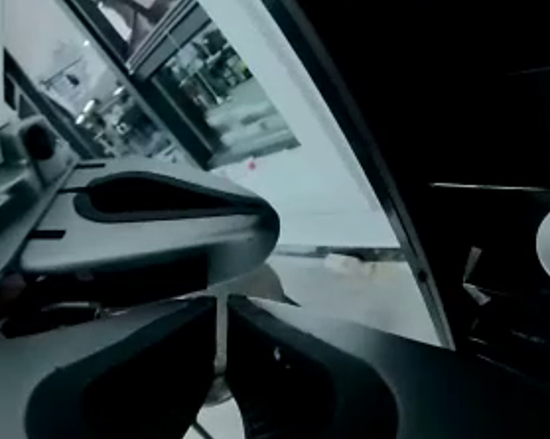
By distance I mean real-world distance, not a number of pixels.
Now find how far the spot at pixel <56, 249> is from the spot at pixel <219, 189>. A rough figure will do. Tell me briefly. Answer: approx 73 millimeters
Depth order question: does the spot at pixel <56, 249> come after the spot at pixel <99, 152> going away from the camera? Answer yes or no. Answer: No
Camera-to-spot at pixel <133, 258> range? A rough figure will do. Answer in a sentence. Answer: That's 96 millimeters.
What's the distance from my viewpoint to the spot at pixel <351, 250>? A rough figure will do. Tell me briefly. Answer: 1149 millimeters, roughly.
From the camera, how far is the spot at pixel <219, 189>? A rough figure will do. Tell me briefly. Answer: Close to 135 millimeters.
The spot at pixel <81, 136> is how far from the camera? A rough figure will do. Tell me briefly. Answer: About 2218 millimeters.
